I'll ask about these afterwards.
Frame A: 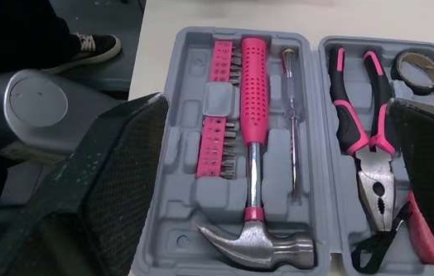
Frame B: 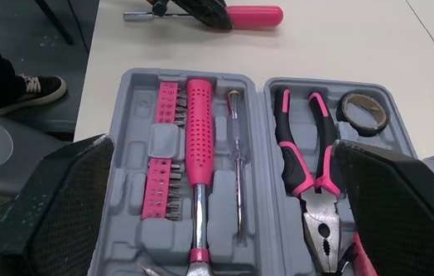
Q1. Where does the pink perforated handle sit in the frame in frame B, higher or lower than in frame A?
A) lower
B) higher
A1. A

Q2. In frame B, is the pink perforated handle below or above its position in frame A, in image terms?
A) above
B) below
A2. B

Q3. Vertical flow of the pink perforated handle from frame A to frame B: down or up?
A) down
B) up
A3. A

